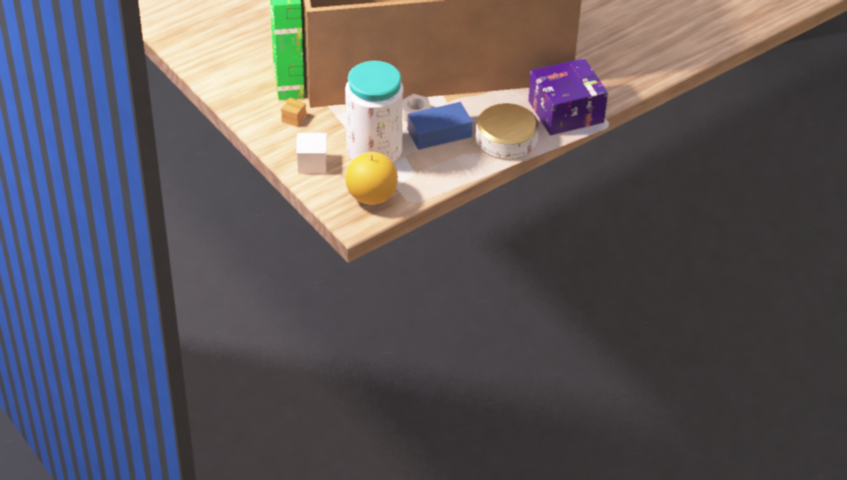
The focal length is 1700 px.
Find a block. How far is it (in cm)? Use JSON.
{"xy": [439, 125], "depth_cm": 233.4}
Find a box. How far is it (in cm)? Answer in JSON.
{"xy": [567, 96], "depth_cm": 234.0}
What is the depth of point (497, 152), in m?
2.322
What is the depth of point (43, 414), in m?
2.810
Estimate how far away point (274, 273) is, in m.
3.324
